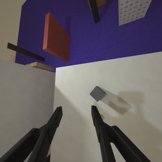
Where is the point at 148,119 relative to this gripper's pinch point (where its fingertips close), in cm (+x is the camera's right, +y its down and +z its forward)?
(24.7, 8.0, 10.0)

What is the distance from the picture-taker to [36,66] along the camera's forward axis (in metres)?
1.517

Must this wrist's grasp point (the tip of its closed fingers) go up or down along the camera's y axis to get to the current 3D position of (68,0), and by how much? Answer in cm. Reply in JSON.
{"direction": "up", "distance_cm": 238.0}

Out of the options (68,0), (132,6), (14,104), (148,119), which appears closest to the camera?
(148,119)

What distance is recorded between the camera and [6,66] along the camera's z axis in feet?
1.227

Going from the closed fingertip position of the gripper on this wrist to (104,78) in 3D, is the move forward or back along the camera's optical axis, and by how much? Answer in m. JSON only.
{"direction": "forward", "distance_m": 0.179}

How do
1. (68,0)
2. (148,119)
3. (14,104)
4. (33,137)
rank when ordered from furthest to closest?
(68,0) → (14,104) → (148,119) → (33,137)

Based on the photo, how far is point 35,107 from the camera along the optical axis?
0.511 m

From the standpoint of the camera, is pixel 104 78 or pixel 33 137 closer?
pixel 33 137

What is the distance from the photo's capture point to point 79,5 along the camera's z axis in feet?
5.256

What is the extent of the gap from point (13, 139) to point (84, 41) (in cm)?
174.6

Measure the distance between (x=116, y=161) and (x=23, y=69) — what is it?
0.718 metres

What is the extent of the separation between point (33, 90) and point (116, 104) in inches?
23.09

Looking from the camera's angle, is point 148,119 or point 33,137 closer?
point 33,137

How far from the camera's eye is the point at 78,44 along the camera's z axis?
4.943 ft

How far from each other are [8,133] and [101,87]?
619 millimetres

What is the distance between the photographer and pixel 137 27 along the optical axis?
1.008 meters

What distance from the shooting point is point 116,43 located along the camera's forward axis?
1130 millimetres

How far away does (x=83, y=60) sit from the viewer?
140.8 centimetres

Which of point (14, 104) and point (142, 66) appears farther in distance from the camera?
point (14, 104)

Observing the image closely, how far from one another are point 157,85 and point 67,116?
43.5 cm

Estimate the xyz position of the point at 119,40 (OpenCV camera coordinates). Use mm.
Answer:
(683, -729, 1114)

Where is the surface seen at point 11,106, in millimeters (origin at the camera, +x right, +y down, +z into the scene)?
(-440, 159, 391)

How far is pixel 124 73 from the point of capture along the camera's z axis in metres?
0.265

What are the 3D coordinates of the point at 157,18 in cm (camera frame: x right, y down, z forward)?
(111.7, -91.4, 91.0)

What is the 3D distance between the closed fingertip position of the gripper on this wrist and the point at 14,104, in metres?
0.519

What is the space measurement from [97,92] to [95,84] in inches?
2.49
